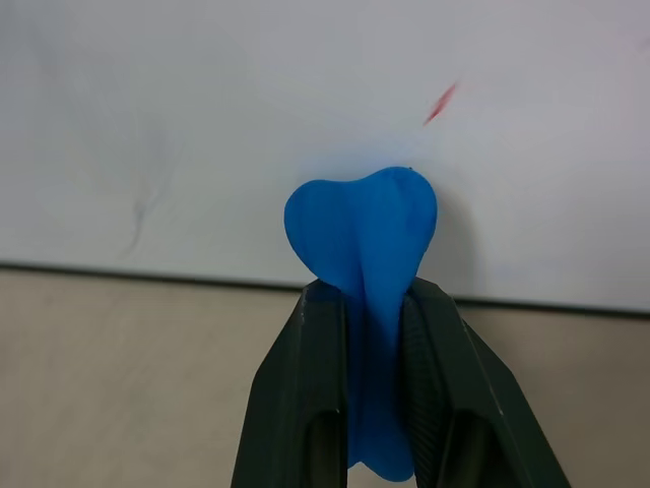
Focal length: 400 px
The spot at (365, 223) appears at a camera distance of 3.5 in.
The Euclidean distance from the blue eraser @ (361, 229) to the spot at (170, 185) measures 2.4 in.
Measured from the camera, the blue eraser @ (361, 229) is 3.5 in away.
From the lens, the spot at (471, 284) is about 4.6 in away.
Of the spot at (491, 404) and the spot at (314, 244), the one in front from the camera's view is the spot at (491, 404).
The camera is separated from the spot at (503, 253) by 4.4 in.
The z-distance from the camera to the spot at (170, 185) is 4.6 in.
The spot at (405, 343) is at a depth of 3.1 in.
